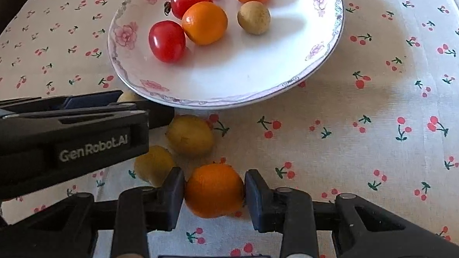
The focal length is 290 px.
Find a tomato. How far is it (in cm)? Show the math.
Location: (167, 37)
Endpoints: (148, 41), (185, 41)
Apparent size = 185 - 148 = 37 px
True size: about 2.9 cm
Depth = focal length * true size / apparent size = 290 * 2.9 / 37 = 22.7 cm
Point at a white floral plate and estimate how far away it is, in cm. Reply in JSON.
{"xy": [242, 68], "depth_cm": 21.0}
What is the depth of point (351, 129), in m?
0.178
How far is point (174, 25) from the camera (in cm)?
21.6
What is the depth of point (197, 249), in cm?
16.3
